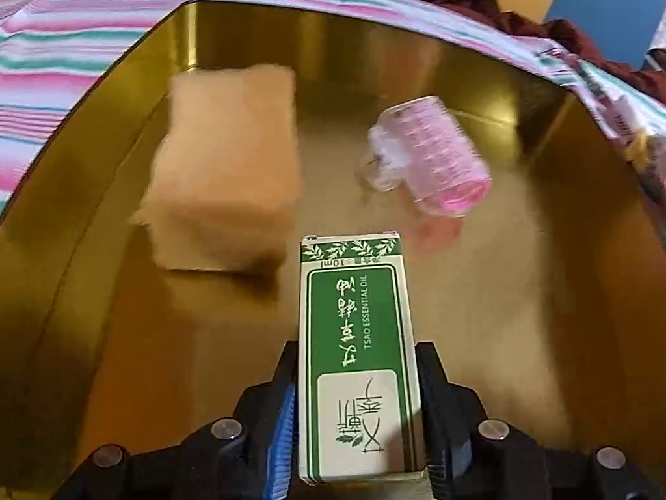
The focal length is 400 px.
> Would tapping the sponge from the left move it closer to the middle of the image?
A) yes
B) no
A
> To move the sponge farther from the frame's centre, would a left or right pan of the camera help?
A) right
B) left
A
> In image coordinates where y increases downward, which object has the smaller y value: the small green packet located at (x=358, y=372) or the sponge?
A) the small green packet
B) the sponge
B
